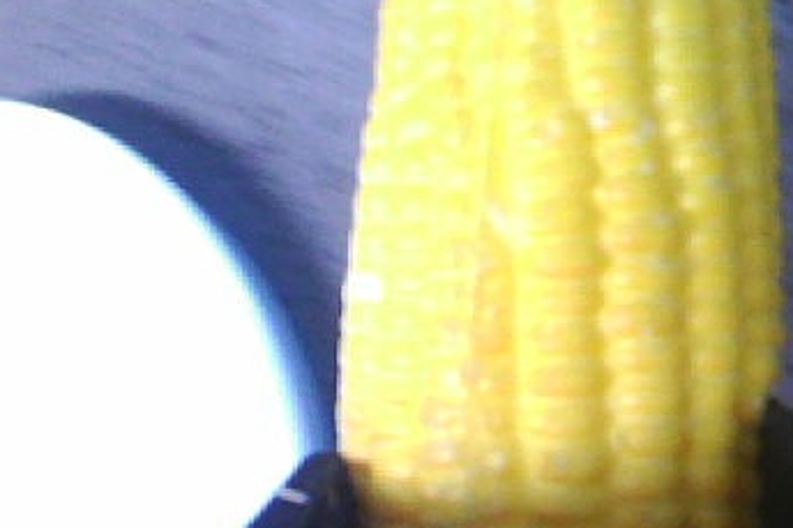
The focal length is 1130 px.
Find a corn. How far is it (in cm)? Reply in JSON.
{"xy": [561, 353], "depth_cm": 9.6}
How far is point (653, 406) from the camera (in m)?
0.098
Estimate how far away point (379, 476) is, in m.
0.099
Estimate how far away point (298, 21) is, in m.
0.240
